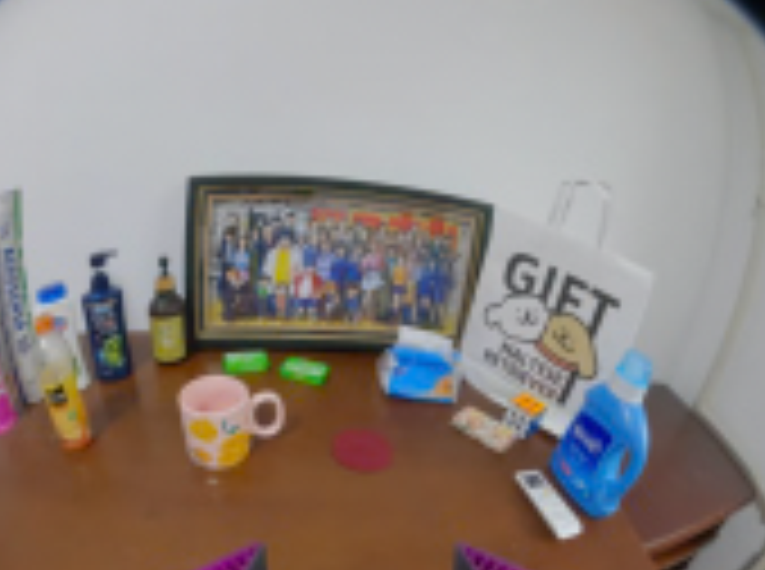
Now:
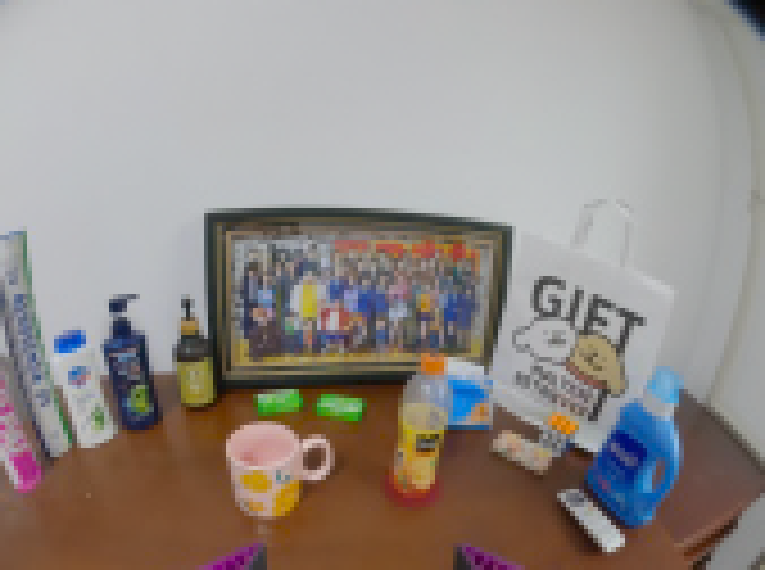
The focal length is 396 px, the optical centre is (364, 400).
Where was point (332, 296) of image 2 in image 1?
[306, 262]
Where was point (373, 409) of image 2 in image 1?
[337, 375]
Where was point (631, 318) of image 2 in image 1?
[605, 300]
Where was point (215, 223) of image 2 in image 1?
[197, 187]
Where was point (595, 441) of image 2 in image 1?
[560, 423]
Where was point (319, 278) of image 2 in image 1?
[294, 244]
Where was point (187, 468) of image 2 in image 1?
[149, 418]
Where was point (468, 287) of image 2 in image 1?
[445, 262]
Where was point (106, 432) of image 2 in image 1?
[79, 381]
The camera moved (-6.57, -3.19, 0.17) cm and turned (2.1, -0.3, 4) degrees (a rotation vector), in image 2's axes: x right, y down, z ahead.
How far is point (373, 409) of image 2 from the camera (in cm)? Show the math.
Match in image 1: (337, 375)
Lens distortion: small
With the camera's turn undone = (337, 375) rotated by (-2.1, 0.3, -4) degrees = (338, 391)
Shift in x = 338 - 373 = -35 px
Pixels from centre = 338 - 364 = -26 px
Depth = (focal length * move right - pixels from centre * move ahead) / shift = (396 * (-6.57) - (-26) * 0.17) / (-35) = (-2601.72 - (-4.42)) / (-35) = -2597.3 / (-35) = 74.2 cm
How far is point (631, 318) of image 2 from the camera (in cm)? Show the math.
Match in image 1: (605, 300)
Lens distortion: too large to triangulate
Depth by eye ≈ 54.4 cm
